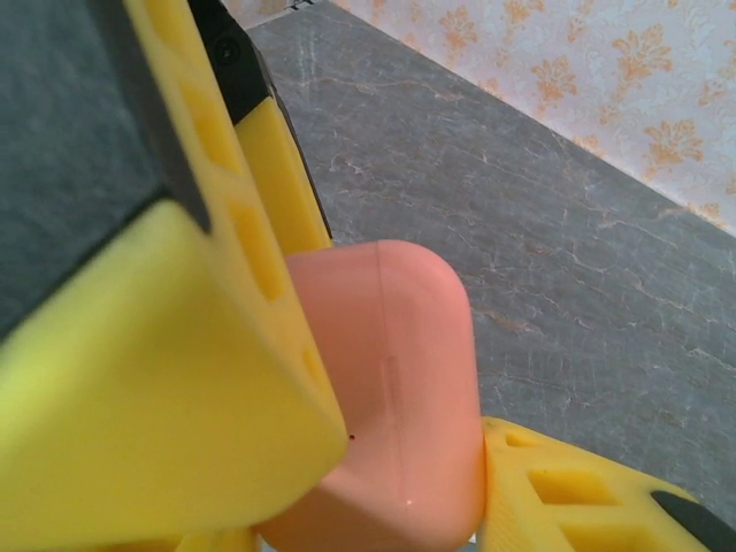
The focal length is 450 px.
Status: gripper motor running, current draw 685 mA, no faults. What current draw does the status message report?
The reported current draw is 685 mA.
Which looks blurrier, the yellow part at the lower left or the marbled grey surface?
The yellow part at the lower left
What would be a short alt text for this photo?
Yellow gripper holding a rounded pink object
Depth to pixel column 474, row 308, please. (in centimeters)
The distance from the camera to pixel column 474, row 308 is 37.2 centimeters.
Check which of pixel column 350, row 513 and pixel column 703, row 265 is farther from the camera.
In this photo, of pixel column 350, row 513 and pixel column 703, row 265, the more distant one is pixel column 703, row 265.
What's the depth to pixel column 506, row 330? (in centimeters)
The depth of pixel column 506, row 330 is 36.2 centimeters.
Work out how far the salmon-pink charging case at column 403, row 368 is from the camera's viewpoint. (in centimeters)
In this image, the depth of the salmon-pink charging case at column 403, row 368 is roughly 7.0 centimeters.
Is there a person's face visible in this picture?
No, there isn't
